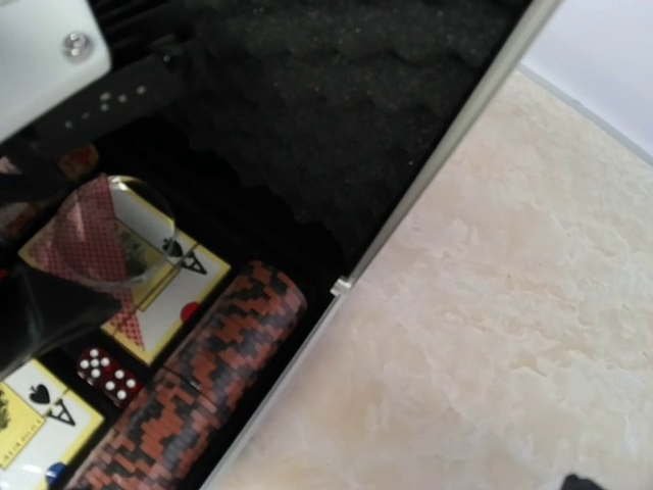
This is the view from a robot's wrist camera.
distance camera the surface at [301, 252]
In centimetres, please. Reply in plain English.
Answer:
Around 26.2 cm.
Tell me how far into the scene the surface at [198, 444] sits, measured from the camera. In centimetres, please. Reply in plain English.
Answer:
Close to 21.2 cm.
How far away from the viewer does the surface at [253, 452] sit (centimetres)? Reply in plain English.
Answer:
I'd say 25.1 cm.
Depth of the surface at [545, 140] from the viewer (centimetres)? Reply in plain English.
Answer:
That's 41.3 cm.
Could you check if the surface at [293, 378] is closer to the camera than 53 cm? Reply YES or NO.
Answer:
YES
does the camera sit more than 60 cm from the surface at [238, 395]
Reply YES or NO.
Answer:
NO
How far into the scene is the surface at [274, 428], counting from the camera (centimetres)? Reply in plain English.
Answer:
Looks like 25.9 cm.
